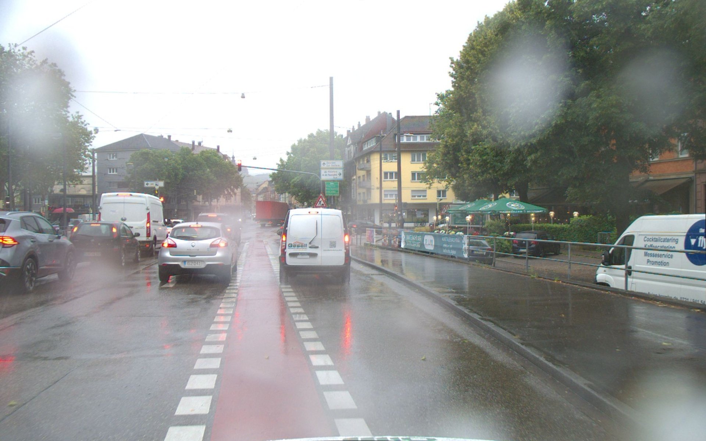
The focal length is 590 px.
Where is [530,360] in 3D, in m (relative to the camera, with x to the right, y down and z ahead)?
(1.94, 1.54, 6.71)

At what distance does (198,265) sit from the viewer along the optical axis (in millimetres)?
14216

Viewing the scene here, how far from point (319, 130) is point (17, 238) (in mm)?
34486

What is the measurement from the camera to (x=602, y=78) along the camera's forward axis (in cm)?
2232

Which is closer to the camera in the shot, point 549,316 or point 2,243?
point 549,316

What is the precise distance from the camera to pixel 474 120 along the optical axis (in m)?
50.0

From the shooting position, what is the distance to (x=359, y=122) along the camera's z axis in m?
45.2

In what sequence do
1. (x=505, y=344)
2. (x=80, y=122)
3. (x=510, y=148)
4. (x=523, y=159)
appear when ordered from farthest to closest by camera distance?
(x=80, y=122) → (x=523, y=159) → (x=510, y=148) → (x=505, y=344)

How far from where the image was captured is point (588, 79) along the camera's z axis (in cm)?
2324

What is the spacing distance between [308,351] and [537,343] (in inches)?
294

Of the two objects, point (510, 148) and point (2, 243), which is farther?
point (510, 148)

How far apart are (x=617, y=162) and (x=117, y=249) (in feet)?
55.8

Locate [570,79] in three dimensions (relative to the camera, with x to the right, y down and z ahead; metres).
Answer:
(7.50, -4.66, 21.05)

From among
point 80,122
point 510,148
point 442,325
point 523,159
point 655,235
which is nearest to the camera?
point 442,325

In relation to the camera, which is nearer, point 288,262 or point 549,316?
point 549,316

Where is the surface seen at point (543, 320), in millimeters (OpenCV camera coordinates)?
(2573, 1379, 8276)

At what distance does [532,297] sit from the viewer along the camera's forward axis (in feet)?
35.5

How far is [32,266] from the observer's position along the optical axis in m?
11.9

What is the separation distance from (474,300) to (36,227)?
963cm

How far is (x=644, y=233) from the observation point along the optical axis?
13763mm

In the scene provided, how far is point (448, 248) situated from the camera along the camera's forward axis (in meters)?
20.9

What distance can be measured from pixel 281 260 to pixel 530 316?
250 inches

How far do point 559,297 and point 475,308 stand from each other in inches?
78.6
